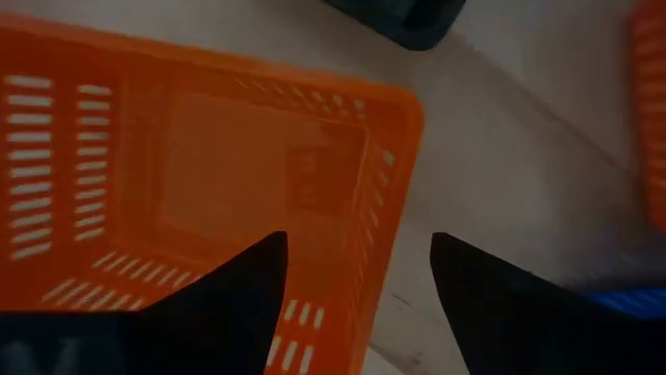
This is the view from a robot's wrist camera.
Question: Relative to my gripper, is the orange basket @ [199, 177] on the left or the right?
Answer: left

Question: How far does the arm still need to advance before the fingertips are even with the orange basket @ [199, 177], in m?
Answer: 0.06 metres

